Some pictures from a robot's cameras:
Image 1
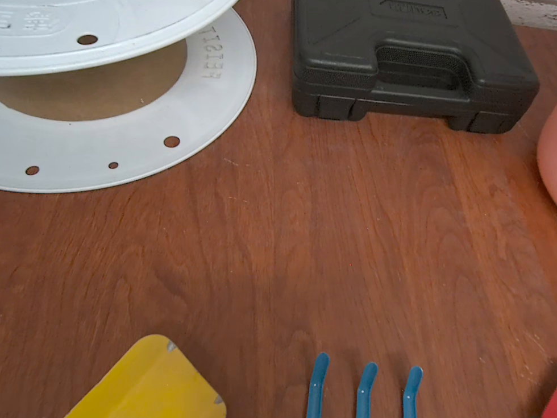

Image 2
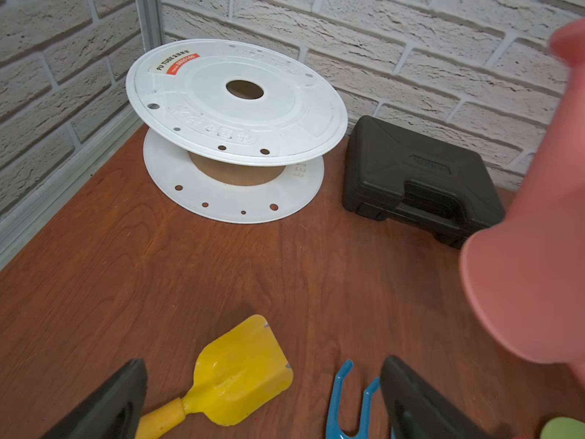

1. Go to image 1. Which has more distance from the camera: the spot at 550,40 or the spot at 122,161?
The spot at 550,40 is further away.
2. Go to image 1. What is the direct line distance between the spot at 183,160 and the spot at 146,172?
I get 2.9 centimetres.
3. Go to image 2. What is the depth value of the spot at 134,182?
Roughly 32.9 centimetres.
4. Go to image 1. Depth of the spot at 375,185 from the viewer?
Maybe 32.9 centimetres.
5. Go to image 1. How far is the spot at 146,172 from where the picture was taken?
That's 32.3 centimetres.
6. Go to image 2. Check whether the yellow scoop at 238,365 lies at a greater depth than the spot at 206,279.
No.
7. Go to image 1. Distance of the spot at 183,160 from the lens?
I'd estimate 33.2 centimetres.
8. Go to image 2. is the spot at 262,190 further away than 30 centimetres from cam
Yes.
